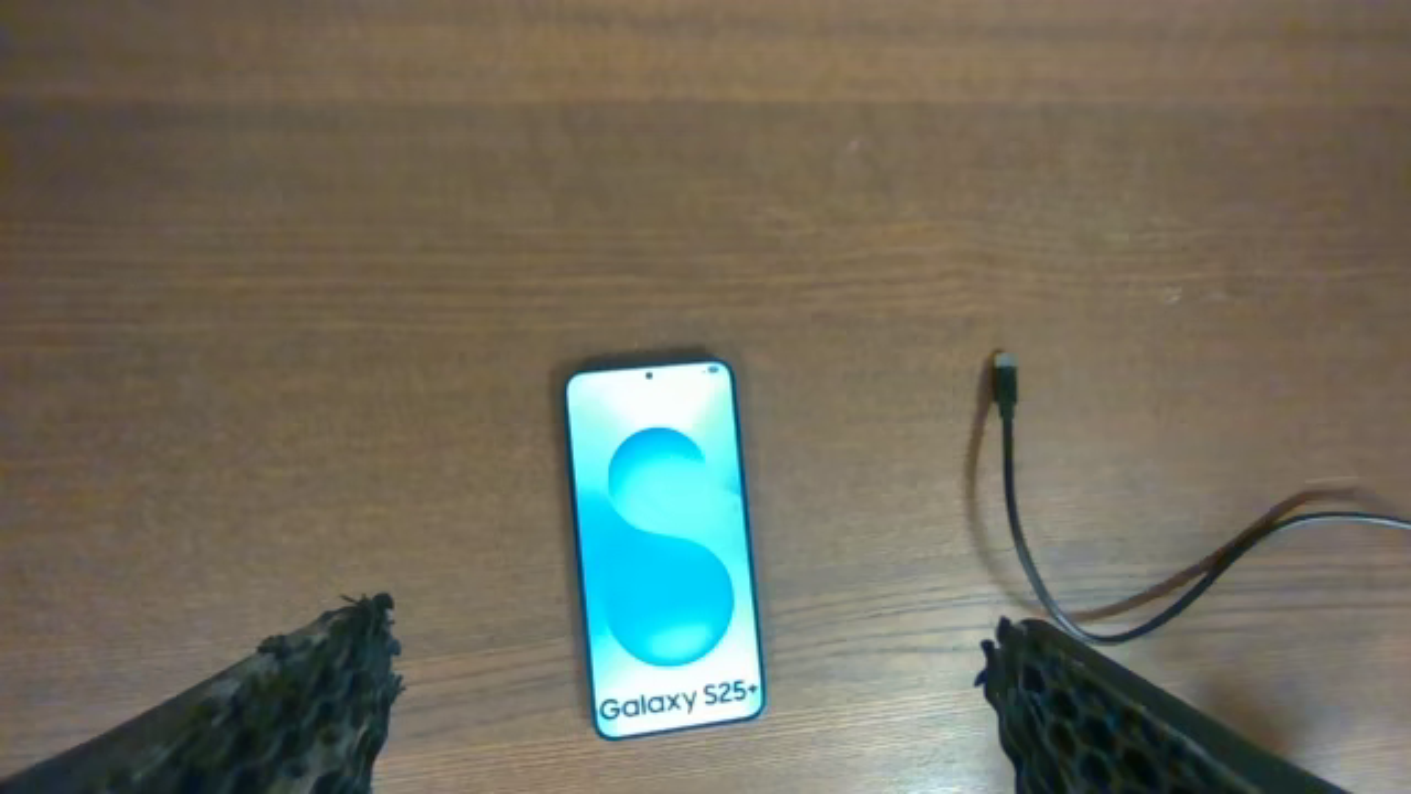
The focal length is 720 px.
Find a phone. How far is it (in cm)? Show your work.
Location: (653, 417)
Endpoints: (647, 367), (681, 729)
Apparent span = √((681 - 647)² + (729 - 367)²) = 364 px
True span ≈ 15.7 cm
Depth = focal length · true span / apparent span = 720 · 15.7 / 364 = 31.1 cm
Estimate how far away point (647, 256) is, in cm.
32.7
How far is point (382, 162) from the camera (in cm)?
31.2
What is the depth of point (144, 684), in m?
0.283
